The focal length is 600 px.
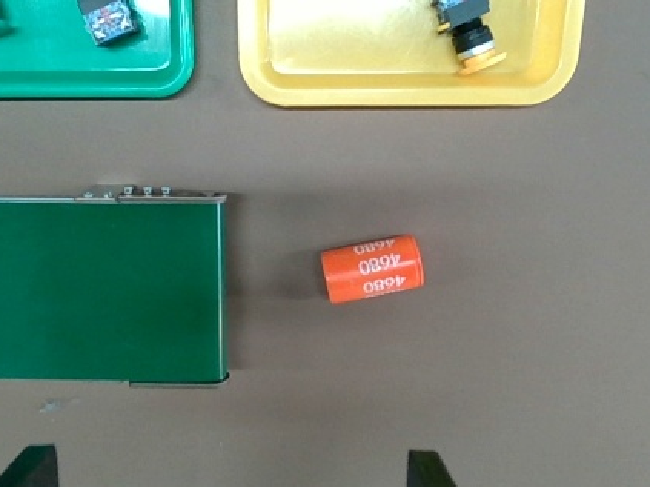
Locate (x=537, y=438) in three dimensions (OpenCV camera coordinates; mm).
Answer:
(209, 193, 603)

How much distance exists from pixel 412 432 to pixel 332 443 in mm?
79

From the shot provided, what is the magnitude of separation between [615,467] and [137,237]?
52.2cm

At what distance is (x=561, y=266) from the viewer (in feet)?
1.823

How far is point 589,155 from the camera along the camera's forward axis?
530 millimetres

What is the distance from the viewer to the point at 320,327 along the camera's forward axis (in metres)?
0.556

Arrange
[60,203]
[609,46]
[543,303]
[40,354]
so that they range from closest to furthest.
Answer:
1. [60,203]
2. [40,354]
3. [609,46]
4. [543,303]

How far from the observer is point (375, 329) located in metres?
0.560

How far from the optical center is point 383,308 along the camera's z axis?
555mm

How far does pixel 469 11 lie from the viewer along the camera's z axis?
461 mm

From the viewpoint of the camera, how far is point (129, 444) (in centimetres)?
57.5

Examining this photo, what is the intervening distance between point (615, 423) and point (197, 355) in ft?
1.368

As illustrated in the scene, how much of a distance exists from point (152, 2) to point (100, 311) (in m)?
0.252

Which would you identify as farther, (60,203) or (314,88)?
(314,88)

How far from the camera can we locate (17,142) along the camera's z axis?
491 millimetres

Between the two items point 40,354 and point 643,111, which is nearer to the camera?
point 40,354

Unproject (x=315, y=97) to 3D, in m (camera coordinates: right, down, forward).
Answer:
(-0.008, -0.116, 0.476)

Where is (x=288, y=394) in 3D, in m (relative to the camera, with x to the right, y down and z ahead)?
(-0.036, 0.145, 0.572)

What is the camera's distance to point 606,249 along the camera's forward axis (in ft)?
1.817

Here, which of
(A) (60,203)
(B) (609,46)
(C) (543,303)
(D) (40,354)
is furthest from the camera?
(C) (543,303)

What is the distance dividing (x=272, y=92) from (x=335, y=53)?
0.066 metres

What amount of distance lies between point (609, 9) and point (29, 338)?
1.771 feet
